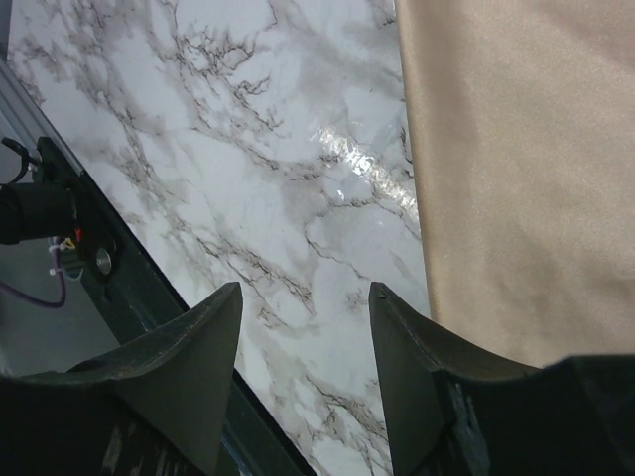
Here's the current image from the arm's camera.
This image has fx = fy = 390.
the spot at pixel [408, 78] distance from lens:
20.9 centimetres
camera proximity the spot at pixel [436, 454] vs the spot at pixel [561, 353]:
the spot at pixel [436, 454]
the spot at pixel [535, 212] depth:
18.9 centimetres
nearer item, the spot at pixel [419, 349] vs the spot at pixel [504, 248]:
the spot at pixel [419, 349]
